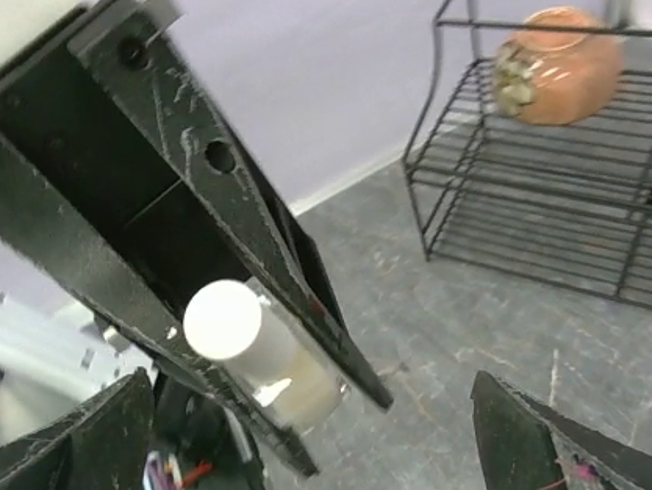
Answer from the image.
Tearing strips off a print of this image starting at its top, which of the white cap at x=232, y=327 or the brown round vase is torn away first?
The brown round vase
Rotate this image 180 degrees: would the brown round vase then appear lower than the white cap at x=232, y=327?
Yes
If two balls were rolled at equal speed straight from the camera, one to the brown round vase and one to the white cap at x=232, y=327, which object would be hit first, the white cap at x=232, y=327 or the brown round vase?
The white cap
In a left-right mirrored copy of the photo, which side of the white cap at x=232, y=327 is the brown round vase on, right or left?
Left
In a right-to-left scan of the image, is the brown round vase met before or after the midpoint?
Before
Standing equally far from each, which of the white cap at x=232, y=327 or the brown round vase would call for the shorter focal length to fill the shot?
The brown round vase
